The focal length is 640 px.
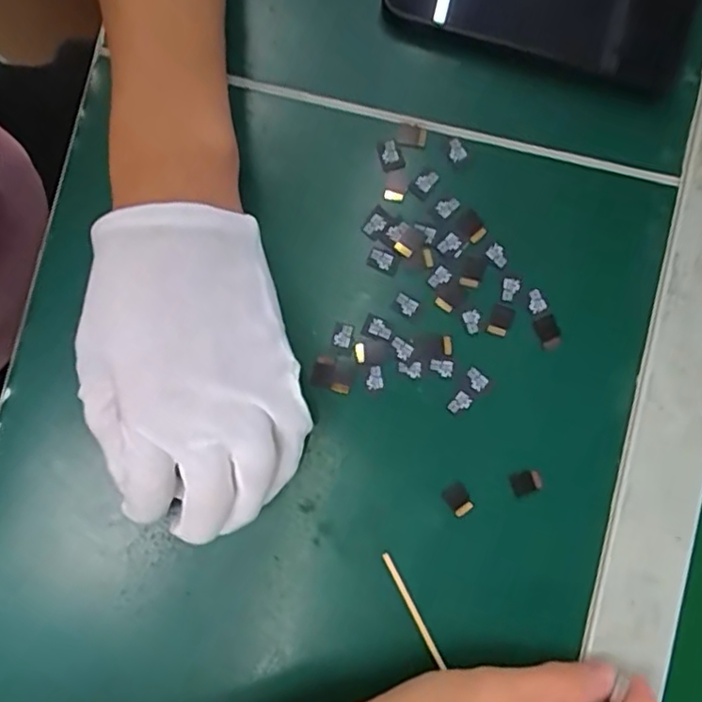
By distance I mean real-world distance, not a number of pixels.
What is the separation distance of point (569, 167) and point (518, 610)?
0.719ft

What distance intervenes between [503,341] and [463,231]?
0.058 m

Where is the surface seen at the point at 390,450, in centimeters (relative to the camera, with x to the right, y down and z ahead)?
(1.9, 4.8, 31.0)

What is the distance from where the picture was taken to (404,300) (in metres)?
0.316

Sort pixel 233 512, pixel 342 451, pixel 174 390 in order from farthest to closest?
pixel 342 451 > pixel 233 512 > pixel 174 390

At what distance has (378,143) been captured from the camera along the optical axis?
32.5 centimetres

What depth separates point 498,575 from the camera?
304 millimetres

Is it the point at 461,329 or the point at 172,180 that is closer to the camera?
the point at 172,180

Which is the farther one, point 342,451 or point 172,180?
point 342,451

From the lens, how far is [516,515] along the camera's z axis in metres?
0.308

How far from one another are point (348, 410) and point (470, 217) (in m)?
0.114

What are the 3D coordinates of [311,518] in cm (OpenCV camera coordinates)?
(-1.9, 8.1, 30.9)

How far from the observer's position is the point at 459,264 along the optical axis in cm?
31.8

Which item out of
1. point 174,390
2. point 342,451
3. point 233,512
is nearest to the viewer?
point 174,390

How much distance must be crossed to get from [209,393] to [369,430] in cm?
9.0

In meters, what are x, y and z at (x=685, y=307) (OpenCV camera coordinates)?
(0.164, -0.021, 0.312)

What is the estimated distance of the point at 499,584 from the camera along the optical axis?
0.996ft

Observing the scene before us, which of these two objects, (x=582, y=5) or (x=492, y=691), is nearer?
(x=492, y=691)

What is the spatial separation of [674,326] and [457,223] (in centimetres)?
11.7

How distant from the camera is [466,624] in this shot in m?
0.300

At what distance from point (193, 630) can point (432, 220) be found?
23.1 centimetres

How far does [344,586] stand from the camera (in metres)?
0.303

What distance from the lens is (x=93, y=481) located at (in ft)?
1.026
